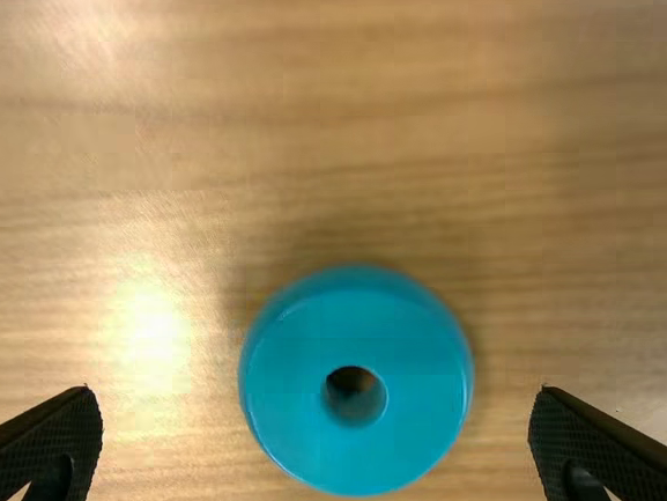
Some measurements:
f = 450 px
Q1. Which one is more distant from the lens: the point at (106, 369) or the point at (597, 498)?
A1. the point at (106, 369)

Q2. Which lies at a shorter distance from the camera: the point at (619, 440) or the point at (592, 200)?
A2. the point at (619, 440)

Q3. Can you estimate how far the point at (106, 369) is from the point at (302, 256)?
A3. 7.3cm

